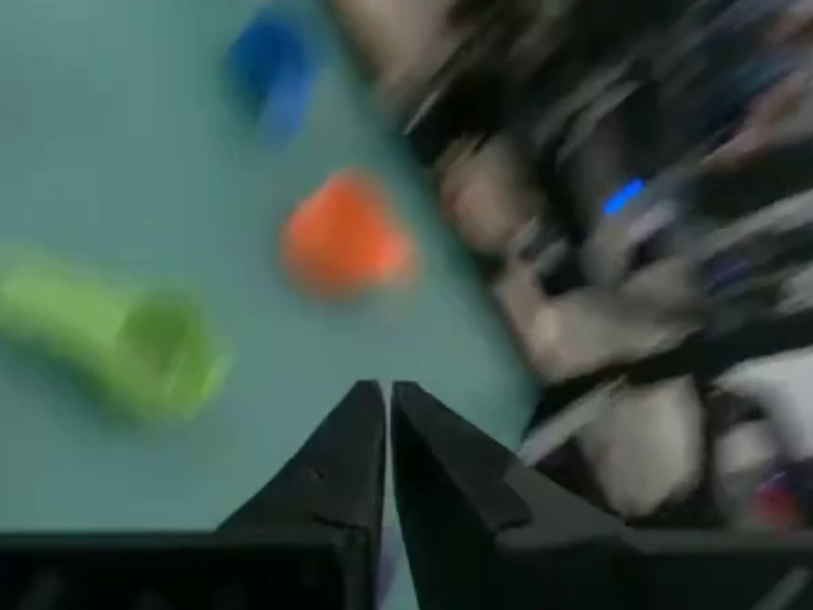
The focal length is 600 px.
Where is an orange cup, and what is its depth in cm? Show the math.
Location: (346, 240)
Opposite edges: (312, 196), (370, 286)
Apparent size = √((370 - 312)² + (286 - 196)²) = 107 px
True size ≈ 8.5 cm
Depth = focal length × true size / apparent size = 600 × 8.5 / 107 = 47.7 cm
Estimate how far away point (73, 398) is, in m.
0.307
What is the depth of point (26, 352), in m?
0.297
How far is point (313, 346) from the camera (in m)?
0.458
